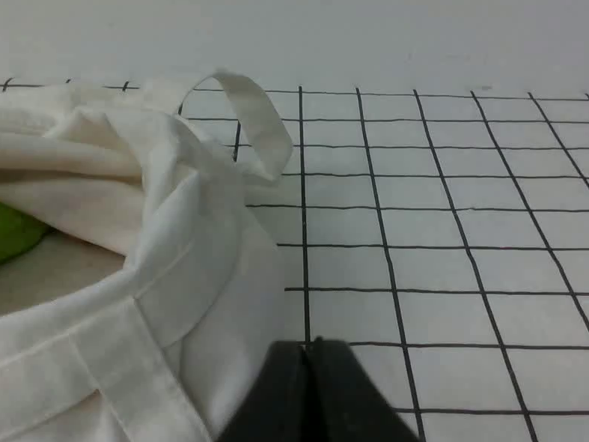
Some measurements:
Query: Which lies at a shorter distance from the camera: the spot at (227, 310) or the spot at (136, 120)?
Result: The spot at (227, 310).
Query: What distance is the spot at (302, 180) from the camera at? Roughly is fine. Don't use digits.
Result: Four hundred sixty-one millimetres.
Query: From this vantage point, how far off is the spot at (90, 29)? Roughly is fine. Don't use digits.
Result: Five hundred fifty millimetres.
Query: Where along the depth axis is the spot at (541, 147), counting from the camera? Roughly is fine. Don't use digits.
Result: Five hundred three millimetres.
